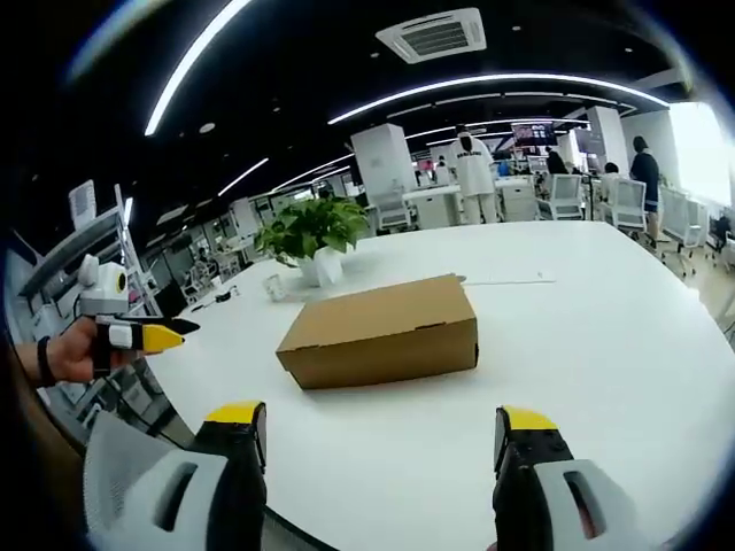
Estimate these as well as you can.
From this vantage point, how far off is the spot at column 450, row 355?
approx. 0.321 metres
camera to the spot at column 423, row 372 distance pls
approx. 0.342 metres
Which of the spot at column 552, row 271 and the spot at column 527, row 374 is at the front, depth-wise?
the spot at column 527, row 374
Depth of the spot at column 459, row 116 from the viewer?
approx. 4.700 metres
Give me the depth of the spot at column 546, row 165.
approx. 2.388 metres
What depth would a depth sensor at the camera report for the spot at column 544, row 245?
approx. 0.647 metres
